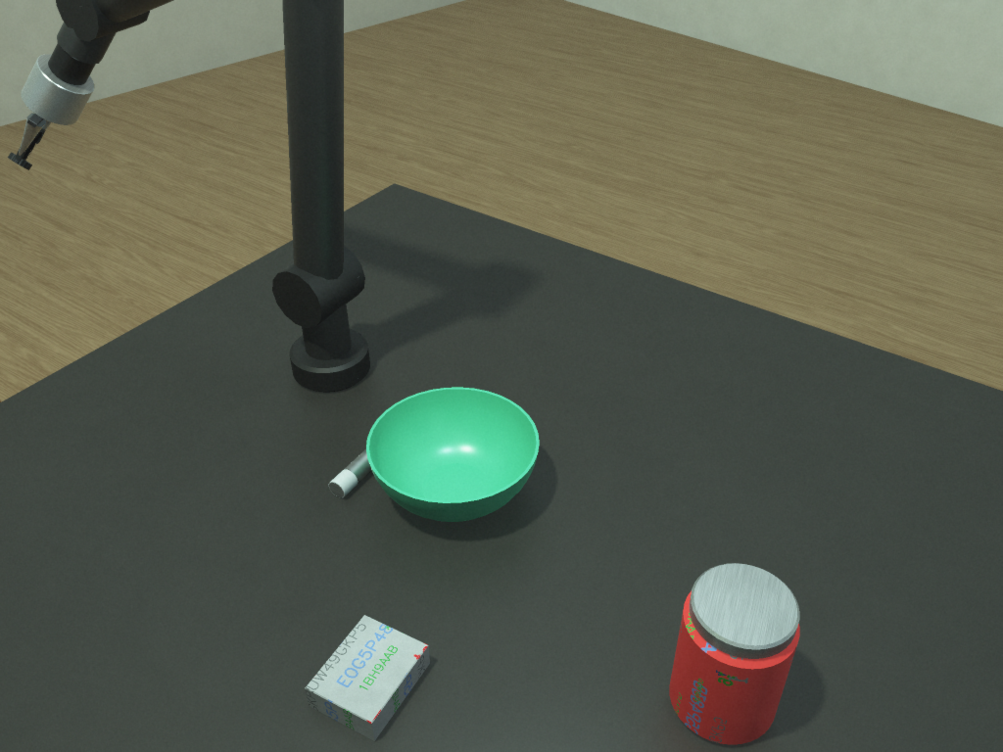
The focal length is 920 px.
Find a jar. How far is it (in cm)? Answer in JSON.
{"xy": [734, 652], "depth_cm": 65.9}
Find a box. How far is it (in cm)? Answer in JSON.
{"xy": [368, 677], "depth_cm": 74.8}
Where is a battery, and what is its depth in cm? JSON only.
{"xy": [351, 476], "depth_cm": 94.3}
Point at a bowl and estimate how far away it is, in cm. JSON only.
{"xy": [453, 452], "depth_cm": 98.7}
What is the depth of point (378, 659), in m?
0.761
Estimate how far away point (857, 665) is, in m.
0.785
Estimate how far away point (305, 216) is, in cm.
95.2
